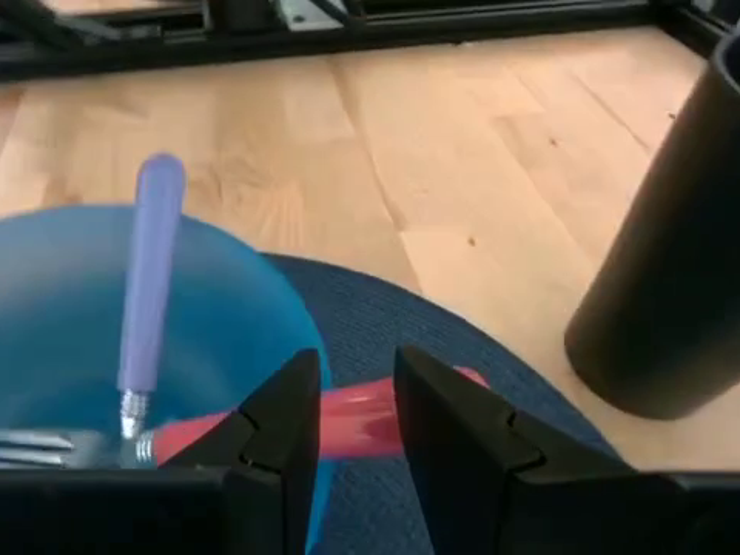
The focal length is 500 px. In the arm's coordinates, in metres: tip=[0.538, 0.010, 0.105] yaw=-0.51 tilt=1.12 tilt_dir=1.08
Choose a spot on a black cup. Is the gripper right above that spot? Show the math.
Black cup: at (697, 245)
Going straight down, the gripper lands at: (354, 390)
Gap right in the picture ≈ 0.104 m
Gap up in the picture ≈ 0.046 m
Picture right, in the arm's axes = (cos(yaw), sin(yaw)) = (cos(-0.51), sin(-0.51)) = (0.873, -0.488)
Picture up, in the arm's axes = (-sin(yaw), cos(yaw)) = (0.488, 0.873)
Move = gap right * picture right + gap up * picture up = 0.104 * (0.873, -0.488) + 0.046 * (0.488, 0.873) = (0.113, -0.011) m
Target = tip + move = (0.538, 0.010) + (0.113, -0.011) = (0.651, -0.001) m
Length of the move = sqrt(0.113^2 + (-0.011)^2) = 0.114 m
Lined up (within 0.02 m)? 0.114 >= 0.02, so no
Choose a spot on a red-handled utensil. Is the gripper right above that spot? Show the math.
Red-handled utensil: at (355, 420)
Going straight down, the gripper lands at: (354, 390)
Gap right in the picture ≈ -0.001 m
Gap up in the picture ≈ -0.007 m
Picture right, in the arm's axes = (cos(yaw), sin(yaw)) = (cos(-0.51), sin(-0.51)) = (0.873, -0.488)
Picture up, in the arm's axes = (-sin(yaw), cos(yaw)) = (0.488, 0.873)
Move = gap right * picture right + gap up * picture up = -0.001 * (0.873, -0.488) + (-0.007) * (0.488, 0.873) = (-0.004, -0.006) m
Target = tip + move = (0.538, 0.010) + (-0.004, -0.006) = (0.534, 0.004) m
Length of the move = sqrt((-0.004)^2 + (-0.006)^2) = 0.007 m
Lined up (within 0.02 m)? 0.007 < 0.02, so yes
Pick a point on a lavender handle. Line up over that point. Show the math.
Lavender handle: at (147, 293)
Going straight down, the gripper lands at: (354, 390)
Gap right in the picture ≈ -0.067 m
Gap up in the picture ≈ 0.052 m
Picture right, in the arm's axes = (cos(yaw), sin(yaw)) = (cos(-0.51), sin(-0.51)) = (0.873, -0.488)
Picture up, in the arm's axes = (-sin(yaw), cos(yaw)) = (0.488, 0.873)
Move = gap right * picture right + gap up * picture up = -0.067 * (0.873, -0.488) + 0.052 * (0.488, 0.873) = (-0.033, 0.078) m
Target = tip + move = (0.538, 0.010) + (-0.033, 0.078) = (0.505, 0.088) m
Length of the move = sqrt((-0.033)^2 + 0.078^2) = 0.085 m
Lined up before moving (within 0.02 m)? 0.085 >= 0.02, so no
